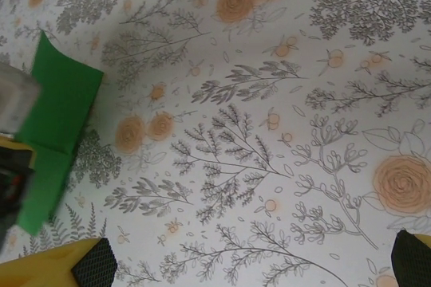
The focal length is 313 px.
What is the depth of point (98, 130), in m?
0.348
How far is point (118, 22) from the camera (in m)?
0.373
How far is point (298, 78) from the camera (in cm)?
25.5
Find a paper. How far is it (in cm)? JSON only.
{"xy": [61, 112], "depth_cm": 35.7}
